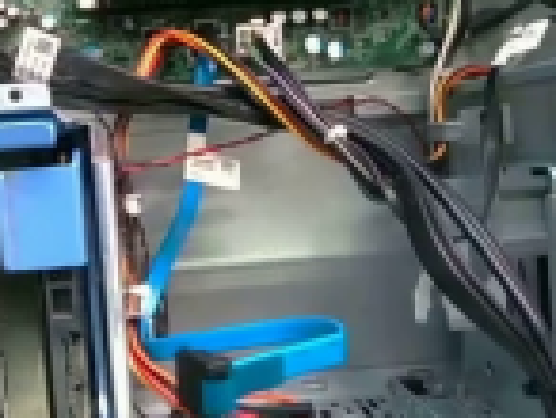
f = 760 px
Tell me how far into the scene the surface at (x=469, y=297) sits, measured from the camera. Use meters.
approx. 0.244 m
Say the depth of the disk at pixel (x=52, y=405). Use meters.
approx. 0.198 m
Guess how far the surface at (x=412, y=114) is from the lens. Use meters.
approx. 0.354 m
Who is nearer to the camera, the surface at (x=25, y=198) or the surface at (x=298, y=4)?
the surface at (x=25, y=198)
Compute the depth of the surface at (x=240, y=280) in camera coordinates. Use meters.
approx. 0.357 m
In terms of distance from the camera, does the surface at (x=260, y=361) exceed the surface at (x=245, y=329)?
nope
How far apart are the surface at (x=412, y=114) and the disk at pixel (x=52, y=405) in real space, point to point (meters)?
approx. 0.220 m
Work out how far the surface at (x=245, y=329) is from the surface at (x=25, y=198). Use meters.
approx. 0.091 m
